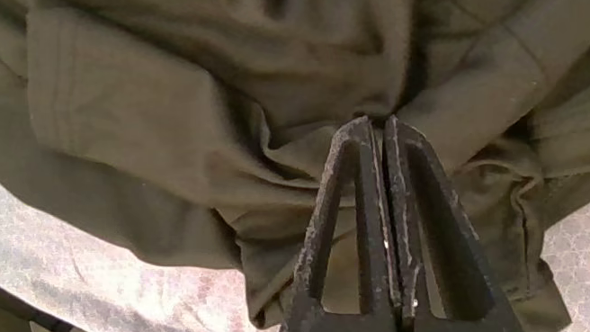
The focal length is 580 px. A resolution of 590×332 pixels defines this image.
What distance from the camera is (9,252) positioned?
0.348 meters

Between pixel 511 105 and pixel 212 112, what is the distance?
10.3 centimetres

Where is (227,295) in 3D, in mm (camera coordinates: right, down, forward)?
(-36, 69, 315)

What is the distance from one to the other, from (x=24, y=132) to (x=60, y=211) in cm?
3.9

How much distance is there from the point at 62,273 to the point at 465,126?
0.269 m

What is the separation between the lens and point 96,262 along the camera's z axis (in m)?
0.338

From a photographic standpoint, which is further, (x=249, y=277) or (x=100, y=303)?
(x=100, y=303)

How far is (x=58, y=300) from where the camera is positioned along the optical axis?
14.20 inches

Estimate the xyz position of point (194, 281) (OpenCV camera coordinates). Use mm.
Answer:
(-54, 62, 319)

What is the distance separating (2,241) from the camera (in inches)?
13.61

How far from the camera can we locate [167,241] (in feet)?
0.859

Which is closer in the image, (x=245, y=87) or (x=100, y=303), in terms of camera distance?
(x=245, y=87)

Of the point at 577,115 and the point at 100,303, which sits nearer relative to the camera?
the point at 577,115

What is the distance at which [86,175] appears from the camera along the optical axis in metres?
0.262

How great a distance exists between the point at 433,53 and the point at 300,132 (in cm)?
5.6

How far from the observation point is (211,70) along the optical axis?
0.215m

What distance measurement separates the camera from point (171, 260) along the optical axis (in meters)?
0.265

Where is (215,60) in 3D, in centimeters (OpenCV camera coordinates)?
(-2.9, -3.9, 21.4)

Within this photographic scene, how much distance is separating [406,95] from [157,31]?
94mm

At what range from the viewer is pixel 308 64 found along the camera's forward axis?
0.668 feet

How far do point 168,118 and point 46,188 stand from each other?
8.7cm
